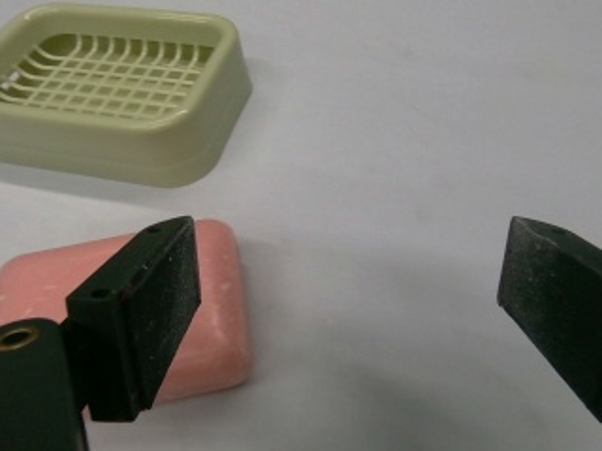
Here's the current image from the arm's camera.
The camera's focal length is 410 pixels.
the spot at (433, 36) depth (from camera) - 23 centimeters
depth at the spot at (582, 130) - 19 centimeters
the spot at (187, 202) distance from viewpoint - 18 centimeters
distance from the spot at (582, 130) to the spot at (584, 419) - 13 centimeters
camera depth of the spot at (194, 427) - 13 centimeters
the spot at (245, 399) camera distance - 13 centimeters
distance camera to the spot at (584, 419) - 12 centimeters
